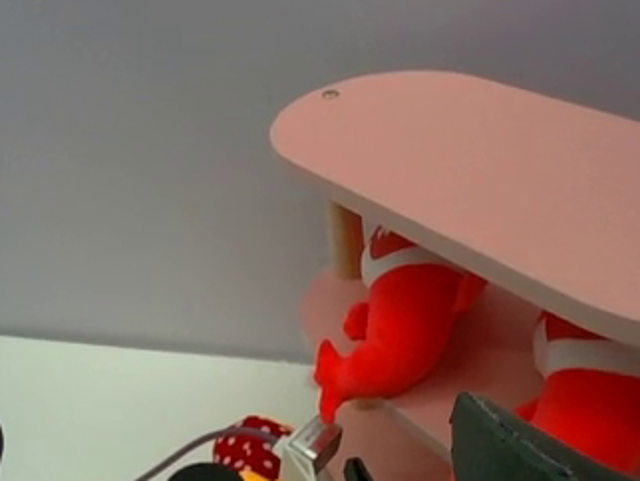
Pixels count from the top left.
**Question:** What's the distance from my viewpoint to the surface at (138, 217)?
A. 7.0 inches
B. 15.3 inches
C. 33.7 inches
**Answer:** C. 33.7 inches

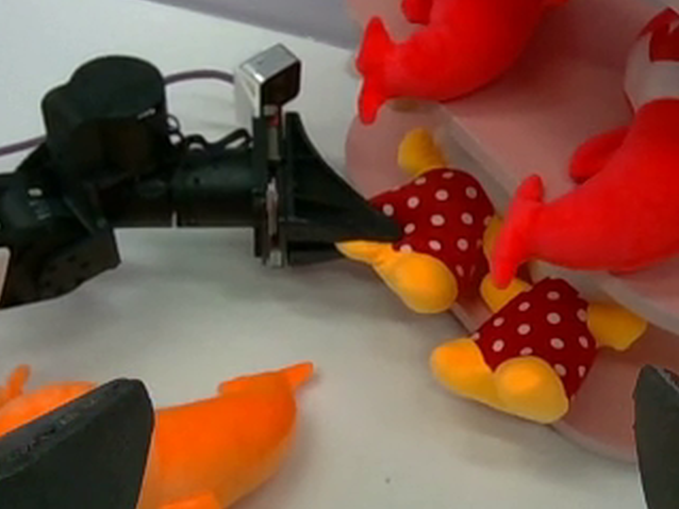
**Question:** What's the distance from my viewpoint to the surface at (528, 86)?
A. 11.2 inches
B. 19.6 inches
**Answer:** B. 19.6 inches

